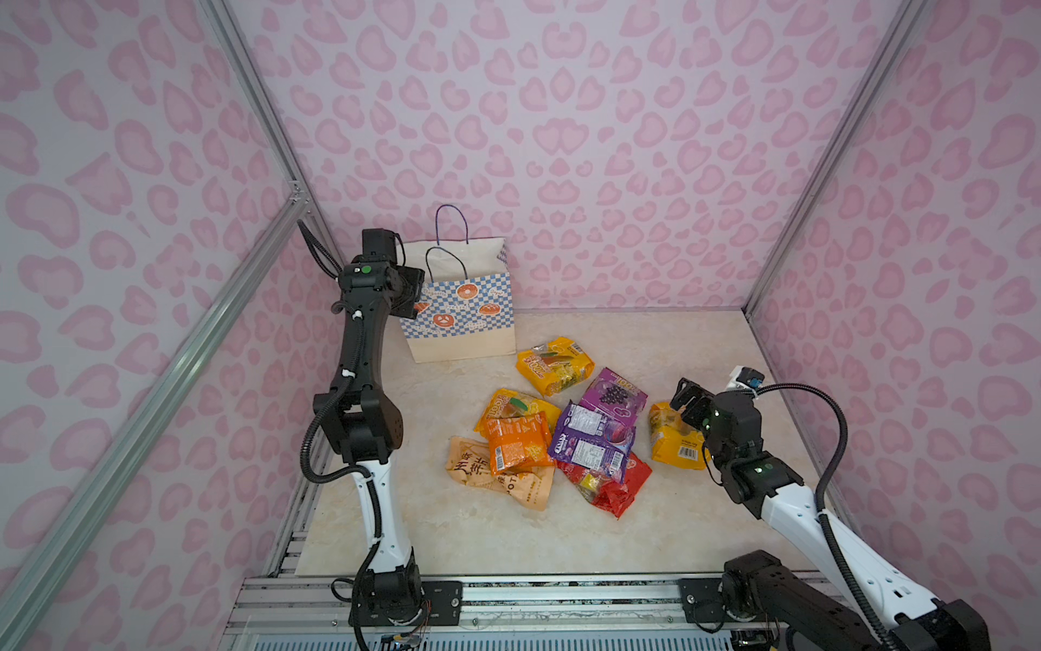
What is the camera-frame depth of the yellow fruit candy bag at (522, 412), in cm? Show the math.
Actual size: about 18.3 cm
Opposite edges: (483, 412), (560, 412)
Apparent size = 560 - 483 = 77 px
Focal length: about 410 px
Distance = focal length * actual size / apparent size = 410 * 18.3 / 77 = 97.4 cm
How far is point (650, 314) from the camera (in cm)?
123.5
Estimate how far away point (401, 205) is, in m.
0.995
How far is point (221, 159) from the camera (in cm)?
73.0
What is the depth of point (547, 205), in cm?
101.0
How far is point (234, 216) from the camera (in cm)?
76.0
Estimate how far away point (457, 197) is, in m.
0.982
